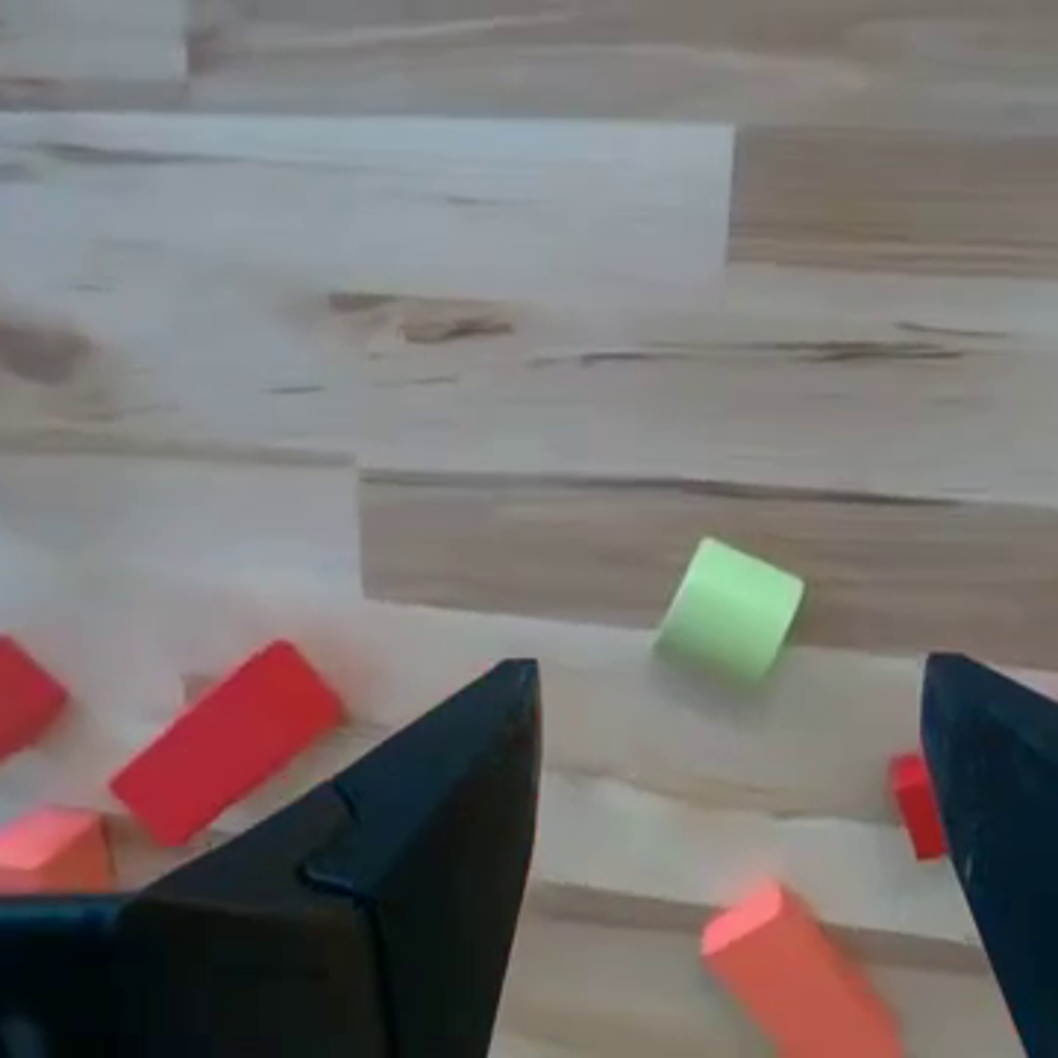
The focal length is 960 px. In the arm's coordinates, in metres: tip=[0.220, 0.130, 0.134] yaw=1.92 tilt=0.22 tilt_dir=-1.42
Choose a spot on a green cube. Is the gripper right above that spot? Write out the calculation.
Green cube: pixel (727, 612)
Going straight down, the gripper lands at: (816, 428)
Error right in the image ≈ -0.021 m
Error up in the image ≈ -0.048 m
Image right, in the arm's axes = (cos(yaw), sin(yaw)) = (cos(1.92), sin(1.92)) = (-0.342, 0.940)
Image up, in the arm's axes = (-sin(yaw), cos(yaw)) = (-0.940, -0.342)
Move = error right * image right + error up * image up = -0.021 * (-0.342, 0.940) + (-0.048) * (-0.940, -0.342) = (0.052, -0.003) m
Goal = tip + move = (0.220, 0.130) + (0.052, -0.003) = (0.272, 0.127) m
Distance to move = sqrt(0.052^2 + (-0.003)^2) = 0.052 m
Lined up (within 0.02 m)? 0.052 >= 0.02, so no
